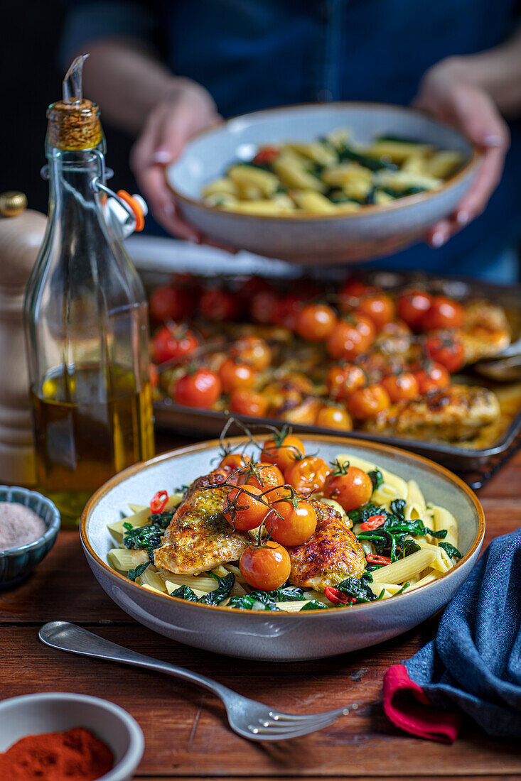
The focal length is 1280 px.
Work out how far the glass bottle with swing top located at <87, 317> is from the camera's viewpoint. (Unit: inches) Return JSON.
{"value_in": 33.0}
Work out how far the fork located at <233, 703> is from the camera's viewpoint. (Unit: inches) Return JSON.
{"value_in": 26.9}
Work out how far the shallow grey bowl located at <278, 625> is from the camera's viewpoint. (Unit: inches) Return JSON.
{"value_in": 26.4}
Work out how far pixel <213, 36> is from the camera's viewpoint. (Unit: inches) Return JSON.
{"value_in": 56.1}
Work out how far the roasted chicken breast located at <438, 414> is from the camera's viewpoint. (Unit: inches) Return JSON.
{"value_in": 37.5}
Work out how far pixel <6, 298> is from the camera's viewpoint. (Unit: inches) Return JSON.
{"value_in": 34.9}
